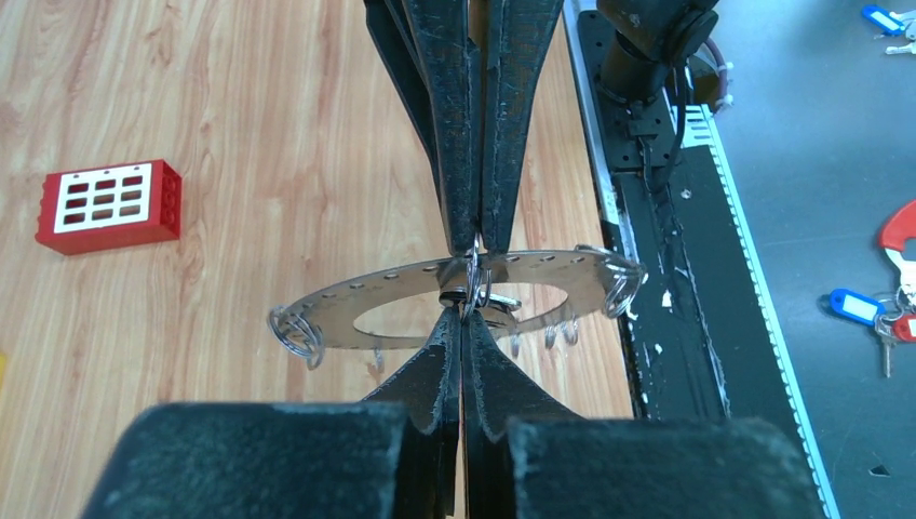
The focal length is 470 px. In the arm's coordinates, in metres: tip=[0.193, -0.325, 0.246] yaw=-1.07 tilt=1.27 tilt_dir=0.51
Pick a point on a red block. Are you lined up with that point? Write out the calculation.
Red block: pixel (112, 204)
Where the gripper would land if lowered straight down: (462, 318)
Offset right in the image ≈ -0.295 m
Offset up in the image ≈ 0.146 m
Image right, in the arm's axes = (cos(yaw), sin(yaw)) = (cos(-1.07), sin(-1.07)) = (0.480, -0.877)
Image up, in the arm's axes = (-sin(yaw), cos(yaw)) = (0.877, 0.480)
Move = offset right · image right + offset up · image up = -0.295 · (0.480, -0.877) + 0.146 · (0.877, 0.480) = (-0.014, 0.329) m
Target = tip + move = (0.193, -0.325) + (-0.014, 0.329) = (0.179, 0.004) m
Distance to move = √((-0.014)² + 0.329²) = 0.329 m
Lined up (within 0.02 m)? 0.329 ≥ 0.02, so no
